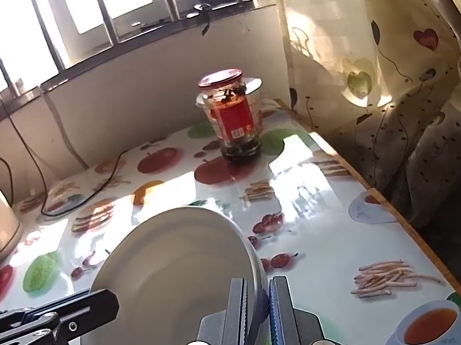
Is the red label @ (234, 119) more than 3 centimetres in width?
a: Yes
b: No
a

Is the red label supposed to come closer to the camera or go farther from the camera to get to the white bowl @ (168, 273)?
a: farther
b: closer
b

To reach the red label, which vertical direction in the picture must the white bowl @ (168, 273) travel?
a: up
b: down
a

